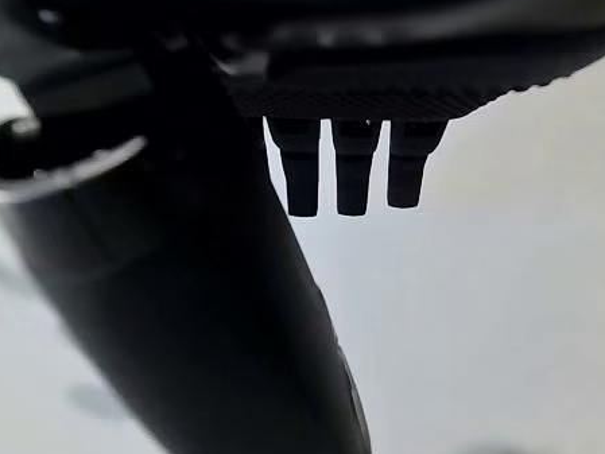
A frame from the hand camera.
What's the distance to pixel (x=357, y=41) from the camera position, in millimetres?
It's roughly 62 millimetres from the lens.

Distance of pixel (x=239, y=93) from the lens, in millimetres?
Somewhere near 75 millimetres.

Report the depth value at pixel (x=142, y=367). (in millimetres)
About 67 millimetres from the camera.

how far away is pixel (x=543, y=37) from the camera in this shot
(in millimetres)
The camera is 64 millimetres from pixel (x=543, y=37).

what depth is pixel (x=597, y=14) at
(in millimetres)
It's 65 millimetres away.

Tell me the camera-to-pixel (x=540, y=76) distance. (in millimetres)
Roughly 73 millimetres from the viewpoint.

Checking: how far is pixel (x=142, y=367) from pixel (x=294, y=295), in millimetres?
Straight line: 27 millimetres.

